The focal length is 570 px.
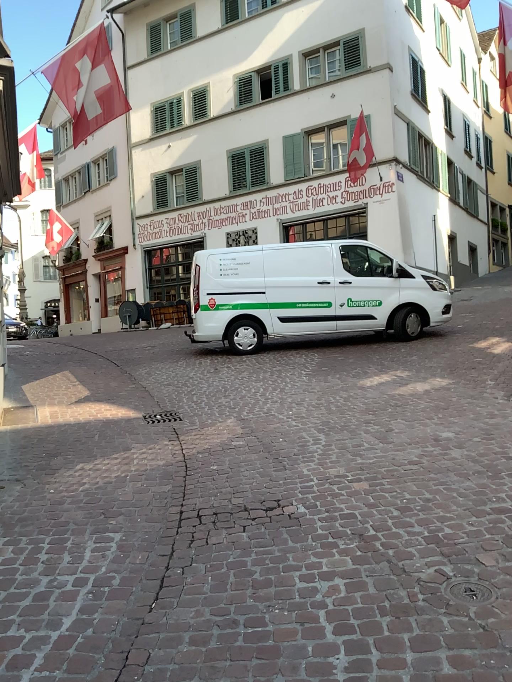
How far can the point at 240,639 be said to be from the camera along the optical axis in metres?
2.09

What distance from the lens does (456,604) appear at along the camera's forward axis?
2172mm

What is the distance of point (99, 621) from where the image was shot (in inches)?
90.2

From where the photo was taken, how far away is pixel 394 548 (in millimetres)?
2646

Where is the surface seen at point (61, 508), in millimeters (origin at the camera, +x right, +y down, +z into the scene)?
(-1175, 1021, 3393)

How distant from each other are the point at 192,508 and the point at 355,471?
110 centimetres

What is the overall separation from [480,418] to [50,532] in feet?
11.0

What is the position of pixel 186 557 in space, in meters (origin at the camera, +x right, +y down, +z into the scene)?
(-0.34, 1.07, 2.76)

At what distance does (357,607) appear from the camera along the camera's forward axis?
7.27ft

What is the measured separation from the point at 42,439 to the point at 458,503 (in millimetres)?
3316

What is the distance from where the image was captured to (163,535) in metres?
3.01

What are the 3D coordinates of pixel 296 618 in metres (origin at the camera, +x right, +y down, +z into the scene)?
(0.15, 1.08, 2.19)

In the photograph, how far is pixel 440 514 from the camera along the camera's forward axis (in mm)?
2965

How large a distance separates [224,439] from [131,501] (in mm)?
1314

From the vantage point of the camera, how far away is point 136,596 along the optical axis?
244cm

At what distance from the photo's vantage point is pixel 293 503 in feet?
10.8

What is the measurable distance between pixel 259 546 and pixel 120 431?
8.15 feet
